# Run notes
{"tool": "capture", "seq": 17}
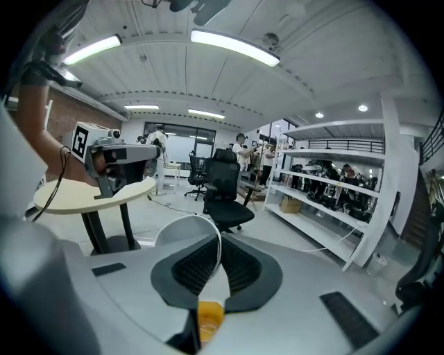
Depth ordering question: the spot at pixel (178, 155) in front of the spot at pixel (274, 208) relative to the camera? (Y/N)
N
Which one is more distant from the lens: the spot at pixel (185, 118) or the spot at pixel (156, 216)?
spot at pixel (185, 118)
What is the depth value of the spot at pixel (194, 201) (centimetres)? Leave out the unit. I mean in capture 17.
260
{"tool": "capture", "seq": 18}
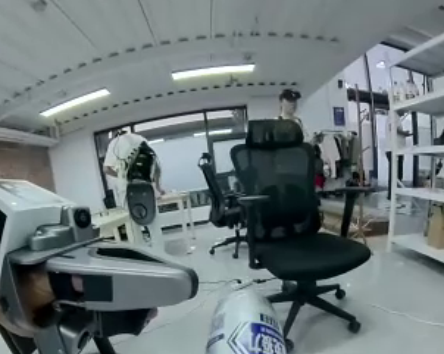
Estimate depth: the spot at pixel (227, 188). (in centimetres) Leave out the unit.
568
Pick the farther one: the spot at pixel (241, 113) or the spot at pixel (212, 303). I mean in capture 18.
spot at pixel (241, 113)
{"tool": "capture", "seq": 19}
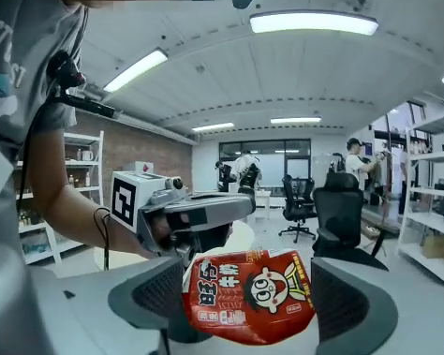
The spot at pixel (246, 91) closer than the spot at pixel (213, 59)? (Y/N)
N
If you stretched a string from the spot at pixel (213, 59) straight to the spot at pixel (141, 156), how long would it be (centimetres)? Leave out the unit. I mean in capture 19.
317
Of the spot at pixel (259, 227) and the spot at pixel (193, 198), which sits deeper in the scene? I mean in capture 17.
spot at pixel (193, 198)
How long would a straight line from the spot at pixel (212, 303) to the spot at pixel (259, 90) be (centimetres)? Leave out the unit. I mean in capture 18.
523
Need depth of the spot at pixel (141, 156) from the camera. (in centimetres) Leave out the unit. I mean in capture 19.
396
